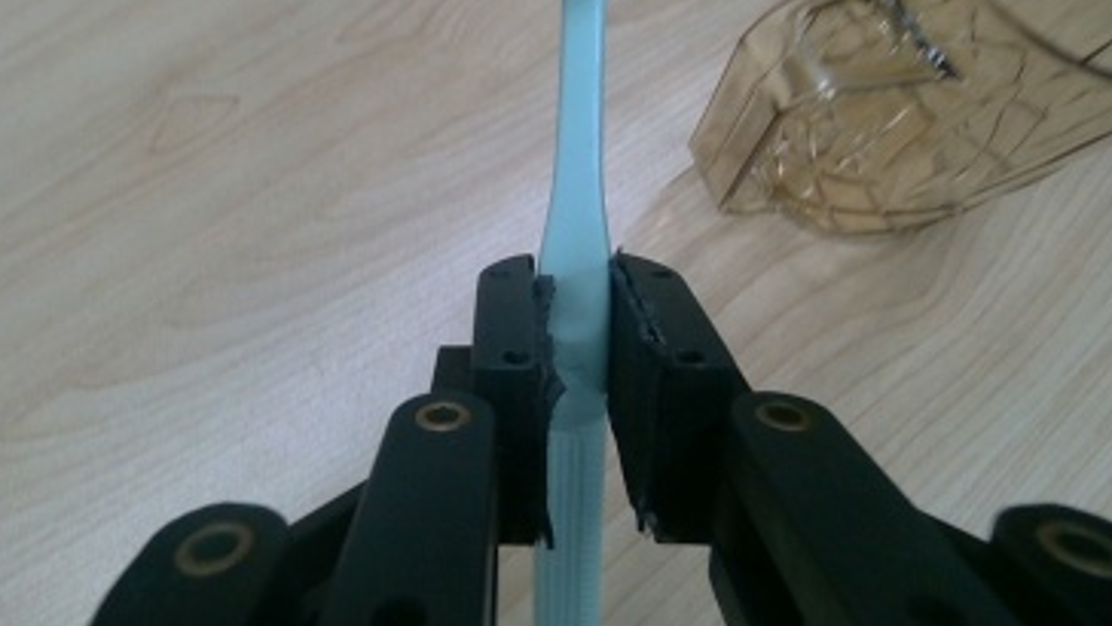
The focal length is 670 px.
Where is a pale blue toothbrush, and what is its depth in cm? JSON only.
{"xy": [569, 215], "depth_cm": 9.9}
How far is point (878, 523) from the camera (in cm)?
5.6
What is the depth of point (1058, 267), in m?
0.213
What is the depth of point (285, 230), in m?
0.204
